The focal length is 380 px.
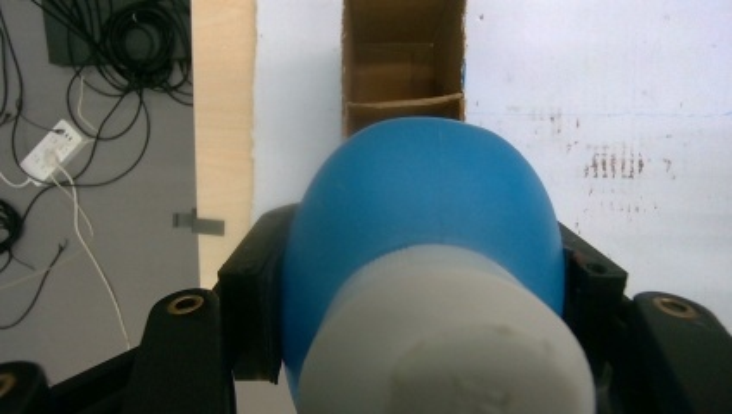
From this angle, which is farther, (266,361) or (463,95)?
(463,95)

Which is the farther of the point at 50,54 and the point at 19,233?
the point at 19,233

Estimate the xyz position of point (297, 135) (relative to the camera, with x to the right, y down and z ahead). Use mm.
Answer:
(-87, -92, 476)

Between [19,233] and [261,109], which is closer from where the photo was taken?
[261,109]

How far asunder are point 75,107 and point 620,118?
56.03 inches

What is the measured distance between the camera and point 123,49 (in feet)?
3.61

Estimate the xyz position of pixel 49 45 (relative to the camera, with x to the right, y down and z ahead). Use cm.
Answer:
(-95.5, -48.8, 111.9)

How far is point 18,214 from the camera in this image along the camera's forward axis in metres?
1.21

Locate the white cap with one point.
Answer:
(449, 344)

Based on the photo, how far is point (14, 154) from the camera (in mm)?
1188

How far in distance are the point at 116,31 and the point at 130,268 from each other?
2.387ft

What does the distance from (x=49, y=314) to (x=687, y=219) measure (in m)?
1.70

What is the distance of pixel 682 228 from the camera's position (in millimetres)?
469

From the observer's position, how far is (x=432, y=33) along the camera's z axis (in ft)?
1.39

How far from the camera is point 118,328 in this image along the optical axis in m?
1.24

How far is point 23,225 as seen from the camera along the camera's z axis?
3.987 ft

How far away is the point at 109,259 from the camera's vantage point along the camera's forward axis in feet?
3.99

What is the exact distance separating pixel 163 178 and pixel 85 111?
31.4cm
